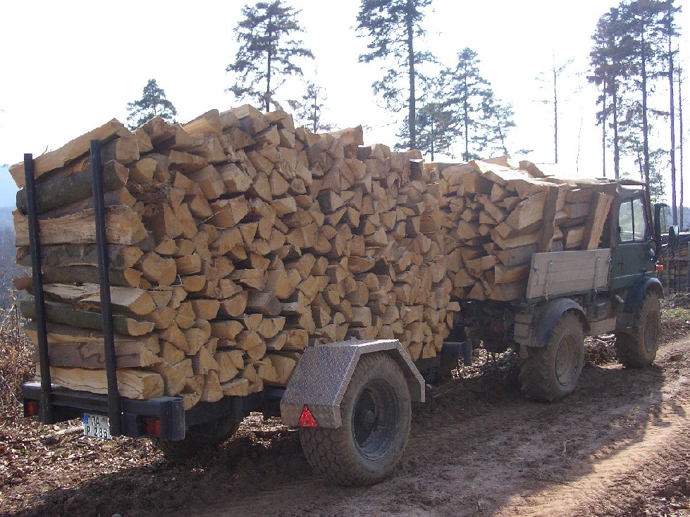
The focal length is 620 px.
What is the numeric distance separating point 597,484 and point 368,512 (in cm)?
192

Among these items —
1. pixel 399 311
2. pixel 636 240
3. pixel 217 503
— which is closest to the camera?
pixel 217 503

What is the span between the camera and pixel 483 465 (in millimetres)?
5367

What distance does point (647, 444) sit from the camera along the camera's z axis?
5816mm

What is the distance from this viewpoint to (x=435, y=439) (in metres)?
6.22

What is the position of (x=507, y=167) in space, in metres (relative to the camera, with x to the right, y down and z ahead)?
(2.20, -1.23, 8.37)

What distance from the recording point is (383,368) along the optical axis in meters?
5.08

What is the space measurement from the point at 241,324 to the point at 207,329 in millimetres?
306

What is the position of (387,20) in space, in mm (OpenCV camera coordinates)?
(1569, -8708, 22531)

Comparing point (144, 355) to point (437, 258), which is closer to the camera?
point (144, 355)

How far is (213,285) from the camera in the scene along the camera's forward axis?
4445 millimetres

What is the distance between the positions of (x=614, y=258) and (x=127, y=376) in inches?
272

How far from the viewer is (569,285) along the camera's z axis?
25.4ft

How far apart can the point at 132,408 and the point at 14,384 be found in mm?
3968

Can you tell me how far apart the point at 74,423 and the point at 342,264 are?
368cm

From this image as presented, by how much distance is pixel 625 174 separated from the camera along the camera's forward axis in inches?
1302

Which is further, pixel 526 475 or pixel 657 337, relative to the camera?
pixel 657 337

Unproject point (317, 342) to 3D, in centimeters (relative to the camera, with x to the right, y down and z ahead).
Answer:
(-23, 70, 516)

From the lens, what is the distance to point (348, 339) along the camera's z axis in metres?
5.55

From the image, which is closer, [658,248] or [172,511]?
[172,511]

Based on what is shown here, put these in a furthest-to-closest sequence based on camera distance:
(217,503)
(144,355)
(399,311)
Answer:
(399,311), (217,503), (144,355)

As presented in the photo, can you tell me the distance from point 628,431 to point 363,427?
3006mm

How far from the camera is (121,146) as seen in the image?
13.1 ft
